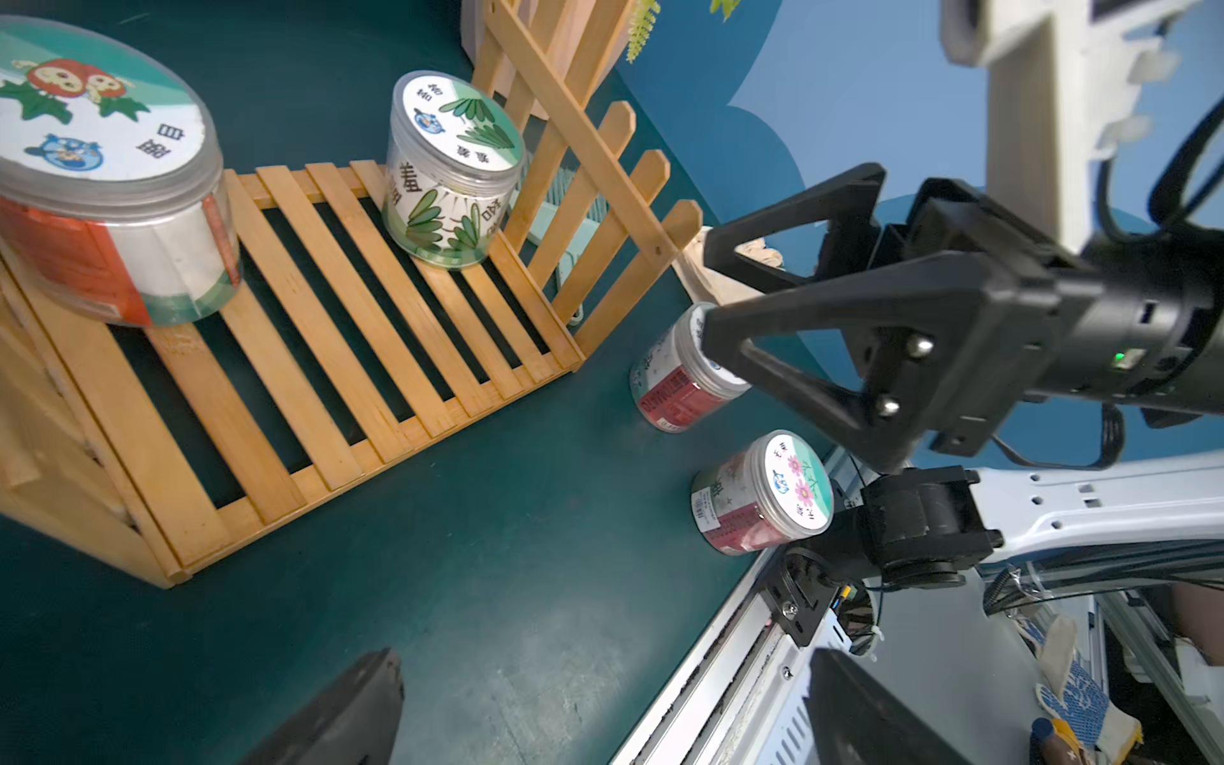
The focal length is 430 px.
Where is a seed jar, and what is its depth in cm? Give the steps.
Pixel: (762, 500)
Opposite edges: (696, 523), (824, 471)
Apparent size = √((824 − 696)² + (523 − 471)²) = 138 px
Real size ≈ 11.4 cm
Distance = focal length × real size ÷ apparent size = 430 × 11.4 ÷ 138 = 35.5 cm
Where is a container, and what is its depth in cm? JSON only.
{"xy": [112, 192], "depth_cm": 15.9}
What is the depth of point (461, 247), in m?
0.31
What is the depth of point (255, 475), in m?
0.22
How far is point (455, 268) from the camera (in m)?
0.33
